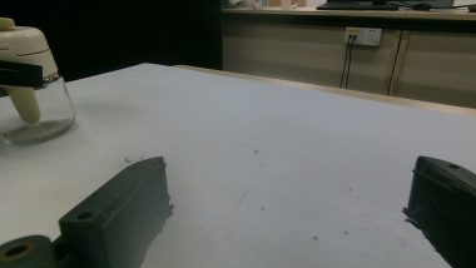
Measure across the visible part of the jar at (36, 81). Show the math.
Real size ≈ 11.9 cm
Endpoints: (36, 29), (36, 140)
Size in the image = 140 - 29 = 111 px
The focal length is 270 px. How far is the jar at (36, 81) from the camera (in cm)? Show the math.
Distance = focal length · real size / size in the image = 270 · 11.9 / 111 = 28.9 cm
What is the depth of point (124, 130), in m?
0.333
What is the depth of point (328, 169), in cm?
25.7
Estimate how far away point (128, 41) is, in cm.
93.5
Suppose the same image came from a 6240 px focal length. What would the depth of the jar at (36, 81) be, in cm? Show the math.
Distance = focal length · real size / size in the image = 6240 · 11.9 / 111 = 669.0 cm
